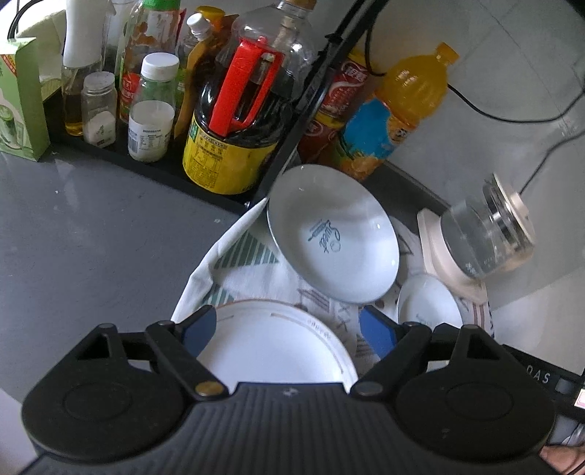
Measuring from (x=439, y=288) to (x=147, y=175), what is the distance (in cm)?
46.3

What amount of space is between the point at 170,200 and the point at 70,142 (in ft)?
0.574

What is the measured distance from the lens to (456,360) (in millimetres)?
66

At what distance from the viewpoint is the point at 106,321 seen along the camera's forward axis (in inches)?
8.34

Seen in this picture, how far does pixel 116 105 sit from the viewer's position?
246mm

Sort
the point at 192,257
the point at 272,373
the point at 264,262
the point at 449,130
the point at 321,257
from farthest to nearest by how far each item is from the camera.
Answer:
the point at 449,130, the point at 321,257, the point at 264,262, the point at 192,257, the point at 272,373

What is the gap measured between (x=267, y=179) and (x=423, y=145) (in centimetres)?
32.5

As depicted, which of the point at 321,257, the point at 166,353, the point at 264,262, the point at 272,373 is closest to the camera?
the point at 166,353

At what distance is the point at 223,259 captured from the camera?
290 millimetres

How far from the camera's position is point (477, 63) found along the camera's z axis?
0.270 metres

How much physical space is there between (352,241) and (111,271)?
0.316 meters

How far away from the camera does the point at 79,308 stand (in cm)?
20.3

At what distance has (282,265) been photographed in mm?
322

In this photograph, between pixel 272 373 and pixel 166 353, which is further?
pixel 272 373

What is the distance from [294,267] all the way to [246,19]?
0.849 feet

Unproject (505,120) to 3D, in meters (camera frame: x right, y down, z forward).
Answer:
(0.361, -0.205, 0.312)

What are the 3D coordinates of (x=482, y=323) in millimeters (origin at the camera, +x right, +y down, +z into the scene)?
(427, 177, 471)

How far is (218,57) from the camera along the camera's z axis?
0.216 m

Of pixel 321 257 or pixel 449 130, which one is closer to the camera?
pixel 321 257

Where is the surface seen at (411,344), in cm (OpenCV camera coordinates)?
(4.1, 3.4, 8.1)

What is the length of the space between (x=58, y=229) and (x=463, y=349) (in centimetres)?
34.9

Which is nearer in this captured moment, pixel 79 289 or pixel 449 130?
pixel 79 289

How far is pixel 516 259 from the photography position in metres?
0.414
